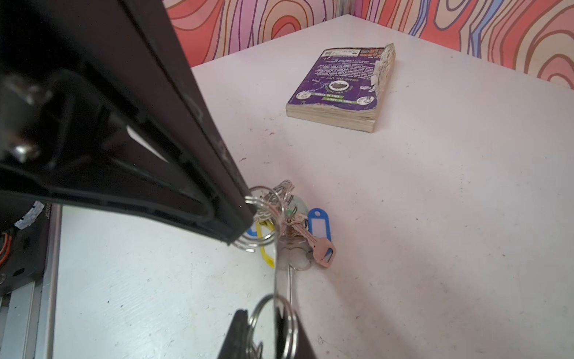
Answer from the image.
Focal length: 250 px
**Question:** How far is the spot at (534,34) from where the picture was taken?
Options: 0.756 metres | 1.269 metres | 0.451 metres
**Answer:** 0.451 metres

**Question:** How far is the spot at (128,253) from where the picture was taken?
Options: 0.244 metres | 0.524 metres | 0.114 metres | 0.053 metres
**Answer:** 0.244 metres

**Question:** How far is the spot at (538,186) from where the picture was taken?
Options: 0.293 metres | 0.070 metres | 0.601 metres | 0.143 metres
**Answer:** 0.293 metres

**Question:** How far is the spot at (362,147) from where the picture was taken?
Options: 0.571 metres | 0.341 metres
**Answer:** 0.341 metres

